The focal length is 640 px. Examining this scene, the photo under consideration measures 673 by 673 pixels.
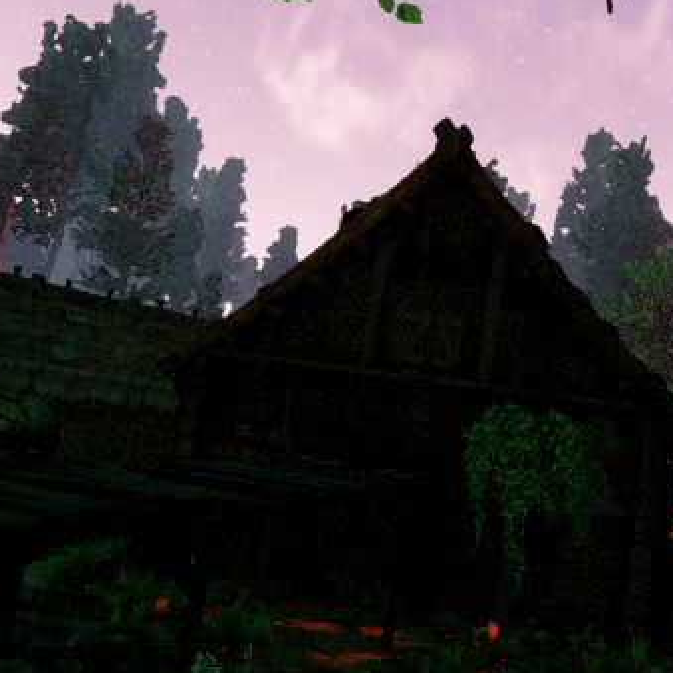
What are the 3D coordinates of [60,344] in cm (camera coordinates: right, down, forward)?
(-1110, 46, 2889)

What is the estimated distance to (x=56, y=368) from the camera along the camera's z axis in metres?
27.6

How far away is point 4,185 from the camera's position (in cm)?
7334

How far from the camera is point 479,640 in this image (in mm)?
7872

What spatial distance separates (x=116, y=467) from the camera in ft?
18.2

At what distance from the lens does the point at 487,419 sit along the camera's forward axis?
997cm

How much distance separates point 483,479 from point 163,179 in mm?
81312

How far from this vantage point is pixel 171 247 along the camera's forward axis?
277ft

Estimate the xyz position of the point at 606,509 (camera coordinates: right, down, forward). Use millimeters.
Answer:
(4221, 2698, 9179)

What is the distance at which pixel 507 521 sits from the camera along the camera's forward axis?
31.4 ft

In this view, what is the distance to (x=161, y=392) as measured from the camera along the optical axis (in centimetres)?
2942

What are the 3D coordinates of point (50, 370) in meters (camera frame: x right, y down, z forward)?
(-10.92, 1.46, 27.42)

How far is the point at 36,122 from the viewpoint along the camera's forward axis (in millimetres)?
76097

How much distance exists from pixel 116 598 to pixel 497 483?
18.3 ft
